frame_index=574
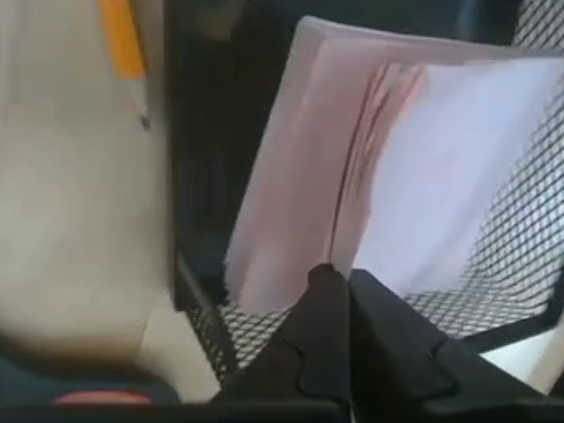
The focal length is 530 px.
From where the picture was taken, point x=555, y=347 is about 10.9 inches away.
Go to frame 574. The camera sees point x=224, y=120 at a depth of 5.4 inches.
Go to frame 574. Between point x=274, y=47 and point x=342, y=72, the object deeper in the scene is point x=274, y=47.
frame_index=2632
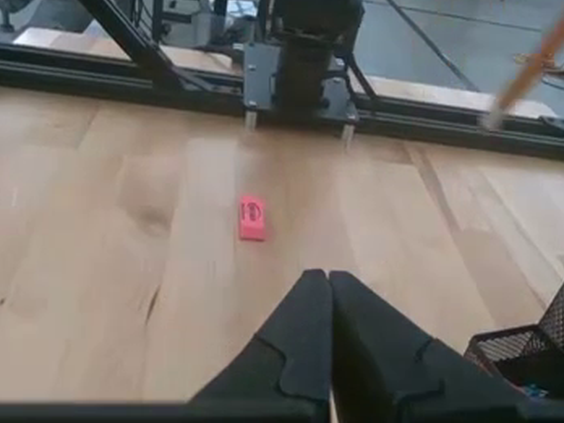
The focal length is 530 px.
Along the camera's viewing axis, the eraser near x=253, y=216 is 16.6 inches out.
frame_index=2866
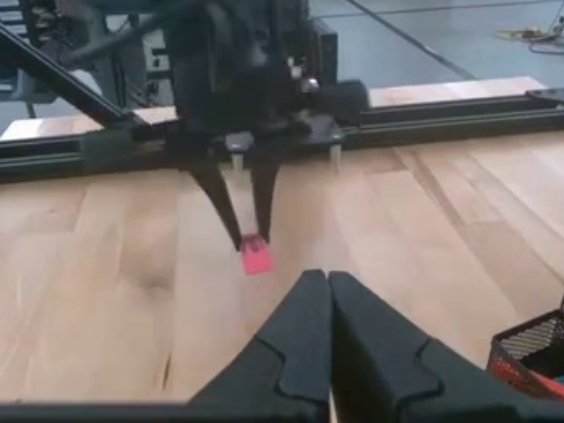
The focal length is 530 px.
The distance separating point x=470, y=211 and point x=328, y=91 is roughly 8.3 inches.
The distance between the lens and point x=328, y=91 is 13.3 inches.
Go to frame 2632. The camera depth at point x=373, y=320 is 3.1 inches.
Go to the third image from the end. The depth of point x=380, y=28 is 5.5 inches.
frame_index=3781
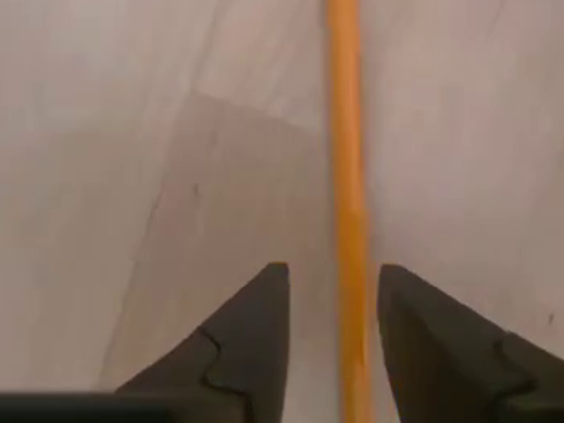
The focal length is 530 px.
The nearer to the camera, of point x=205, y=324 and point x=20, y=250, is point x=205, y=324.
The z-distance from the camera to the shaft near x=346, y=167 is 5.1 inches.
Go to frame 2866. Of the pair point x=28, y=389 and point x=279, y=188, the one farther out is point x=279, y=188.
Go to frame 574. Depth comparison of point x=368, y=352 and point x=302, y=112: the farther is point x=302, y=112.
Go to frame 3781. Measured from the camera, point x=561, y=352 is 5.4 inches away.
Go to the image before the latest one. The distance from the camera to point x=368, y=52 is 135.1 inches.
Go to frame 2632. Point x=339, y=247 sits 16.4 inches from the camera.
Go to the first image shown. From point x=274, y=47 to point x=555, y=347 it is 9.2 inches.
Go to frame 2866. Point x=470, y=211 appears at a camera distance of 18.6 inches.
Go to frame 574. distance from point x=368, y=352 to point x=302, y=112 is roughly 2.0 inches
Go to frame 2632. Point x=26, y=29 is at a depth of 26.2 inches.
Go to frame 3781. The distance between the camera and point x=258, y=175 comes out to 5.2 inches.
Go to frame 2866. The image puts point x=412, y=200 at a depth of 19.6 inches.
